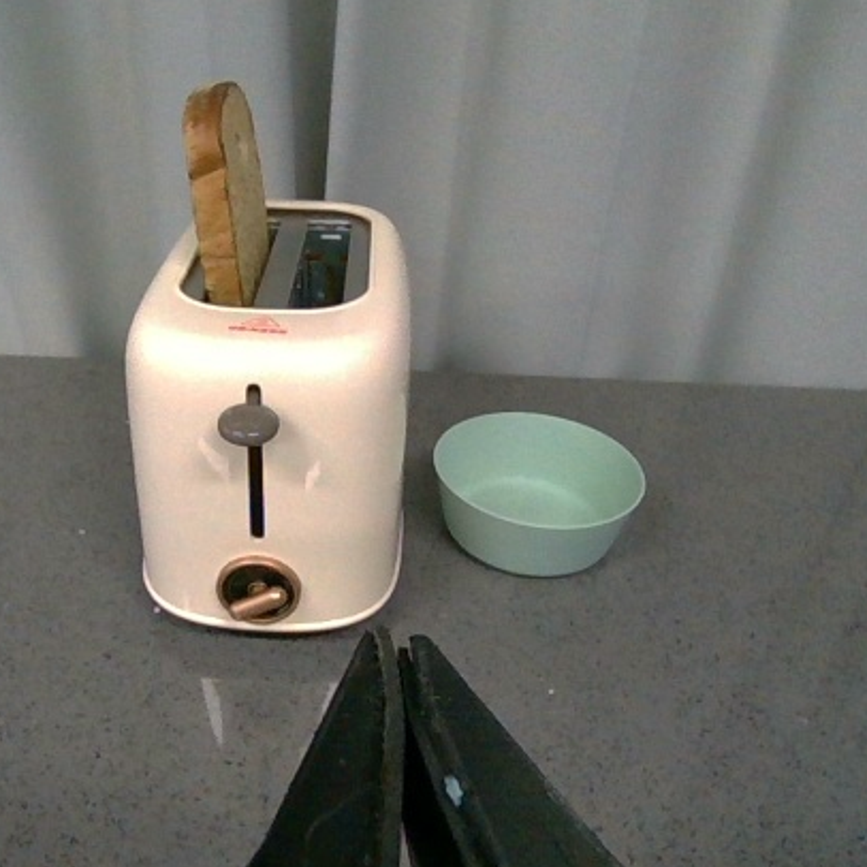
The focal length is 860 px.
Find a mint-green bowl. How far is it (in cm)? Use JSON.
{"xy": [539, 492], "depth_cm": 53.1}
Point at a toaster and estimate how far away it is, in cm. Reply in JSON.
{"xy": [268, 451], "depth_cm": 35.2}
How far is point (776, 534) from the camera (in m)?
0.519
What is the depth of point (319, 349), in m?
0.343
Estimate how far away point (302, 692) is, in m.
0.403
